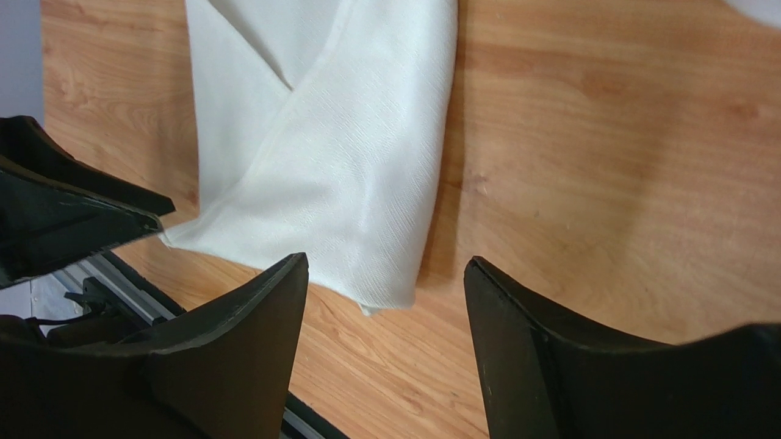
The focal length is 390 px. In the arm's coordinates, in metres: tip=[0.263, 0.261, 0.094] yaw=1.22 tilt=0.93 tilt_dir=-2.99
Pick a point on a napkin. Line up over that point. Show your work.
Napkin: at (339, 156)
Where the gripper would land: (465, 236)
Offset right in the image ≈ -0.086 m
Offset up in the image ≈ 0.045 m
Image right, in the arm's axes = (cos(yaw), sin(yaw)) = (cos(1.22), sin(1.22)) = (0.344, 0.939)
Image up, in the arm's axes = (-sin(yaw), cos(yaw)) = (-0.939, 0.344)
Move = offset right × image right + offset up × image up = -0.086 × (0.344, 0.939) + 0.045 × (-0.939, 0.344) = (-0.072, -0.065) m
New position = tip + move = (0.263, 0.261) + (-0.072, -0.065) = (0.191, 0.196) m
Length of the move = √((-0.072)² + (-0.065)²) = 0.097 m
Lined up before moving (within 0.02 m)? 0.097 ≥ 0.02, so no
